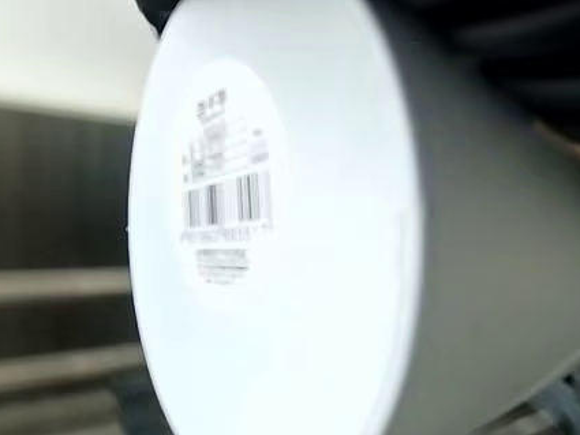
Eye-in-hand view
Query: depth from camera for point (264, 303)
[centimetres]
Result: 7.2
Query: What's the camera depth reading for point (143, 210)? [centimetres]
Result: 10.8
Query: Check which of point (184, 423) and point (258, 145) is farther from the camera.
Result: point (184, 423)
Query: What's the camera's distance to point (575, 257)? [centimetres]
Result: 6.9
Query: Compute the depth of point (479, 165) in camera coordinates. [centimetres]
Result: 5.7
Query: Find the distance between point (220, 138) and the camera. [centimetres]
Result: 7.7
